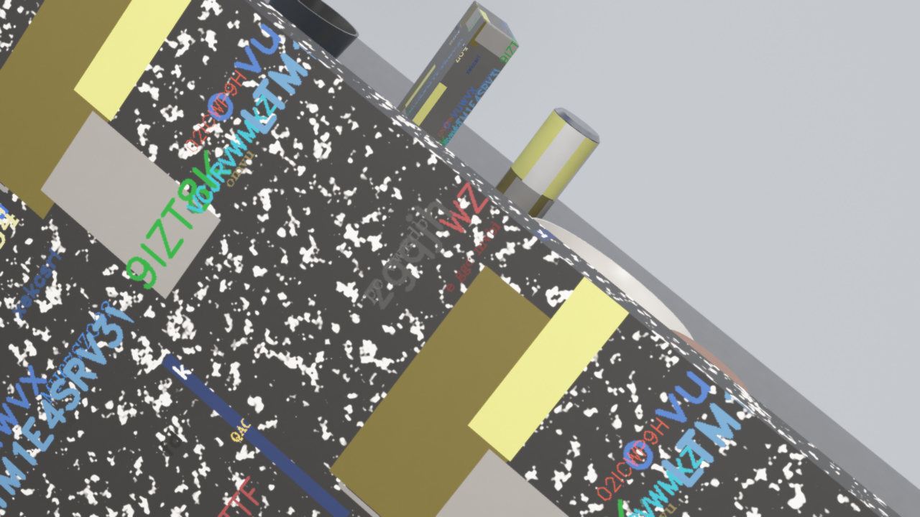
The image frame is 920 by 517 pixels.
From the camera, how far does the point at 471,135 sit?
5680mm

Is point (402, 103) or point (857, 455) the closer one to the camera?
point (402, 103)

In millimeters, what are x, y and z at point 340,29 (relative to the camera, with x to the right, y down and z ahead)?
(-105, -202, 1277)

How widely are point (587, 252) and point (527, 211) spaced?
73 mm

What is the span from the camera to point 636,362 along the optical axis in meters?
0.41

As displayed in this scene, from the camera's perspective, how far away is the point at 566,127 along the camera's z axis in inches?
52.27

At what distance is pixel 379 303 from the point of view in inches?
17.09

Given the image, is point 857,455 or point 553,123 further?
point 857,455

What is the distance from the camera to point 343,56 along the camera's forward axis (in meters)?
5.37

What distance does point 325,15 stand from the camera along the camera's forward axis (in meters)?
1.34

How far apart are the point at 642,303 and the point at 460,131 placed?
168.20 inches

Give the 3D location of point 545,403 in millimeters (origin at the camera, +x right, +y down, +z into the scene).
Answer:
(25, 42, 422)

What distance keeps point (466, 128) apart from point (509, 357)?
533.8 centimetres

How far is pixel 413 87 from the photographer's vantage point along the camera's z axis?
48.73 inches

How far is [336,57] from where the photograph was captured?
1305 mm

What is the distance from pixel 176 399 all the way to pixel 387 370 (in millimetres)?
71

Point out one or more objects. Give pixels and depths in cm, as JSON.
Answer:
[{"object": "can", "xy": [548, 162], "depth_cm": 133.5}]

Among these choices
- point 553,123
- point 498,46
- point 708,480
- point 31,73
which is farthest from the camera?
point 553,123
